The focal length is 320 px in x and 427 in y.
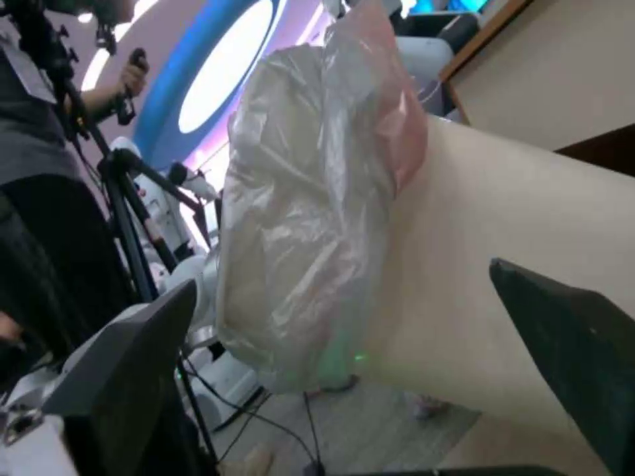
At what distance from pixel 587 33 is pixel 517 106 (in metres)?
0.121

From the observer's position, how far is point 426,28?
1.594m

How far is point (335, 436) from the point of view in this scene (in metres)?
0.877

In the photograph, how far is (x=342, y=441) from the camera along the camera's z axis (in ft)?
2.762

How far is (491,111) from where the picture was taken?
0.519 meters

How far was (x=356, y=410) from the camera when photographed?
0.893 m

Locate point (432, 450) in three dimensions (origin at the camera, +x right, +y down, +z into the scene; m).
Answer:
(0.225, 0.304, 0.620)

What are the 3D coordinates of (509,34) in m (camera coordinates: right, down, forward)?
(0.261, -0.210, 0.430)

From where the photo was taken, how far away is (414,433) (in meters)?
0.683

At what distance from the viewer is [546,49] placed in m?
0.401

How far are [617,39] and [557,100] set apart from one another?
0.284 ft

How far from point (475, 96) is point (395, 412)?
1.811 feet

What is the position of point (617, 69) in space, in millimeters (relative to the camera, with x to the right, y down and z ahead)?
(334, -143, 354)

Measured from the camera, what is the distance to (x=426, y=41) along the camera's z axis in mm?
1526

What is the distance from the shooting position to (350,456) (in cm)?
77.8
